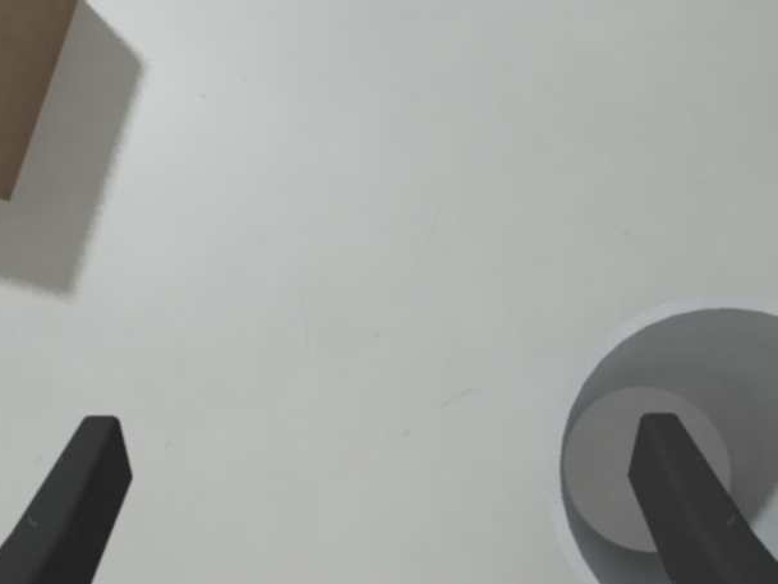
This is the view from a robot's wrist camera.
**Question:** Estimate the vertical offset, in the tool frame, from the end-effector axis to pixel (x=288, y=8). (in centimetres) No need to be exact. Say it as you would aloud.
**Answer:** Up three centimetres.

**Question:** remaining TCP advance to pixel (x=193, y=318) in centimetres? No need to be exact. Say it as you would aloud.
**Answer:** Thirteen centimetres.

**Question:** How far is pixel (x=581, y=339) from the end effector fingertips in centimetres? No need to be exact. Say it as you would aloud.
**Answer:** Fourteen centimetres.

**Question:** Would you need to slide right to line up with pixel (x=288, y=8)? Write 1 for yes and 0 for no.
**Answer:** 0

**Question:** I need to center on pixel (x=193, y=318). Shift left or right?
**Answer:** Left.

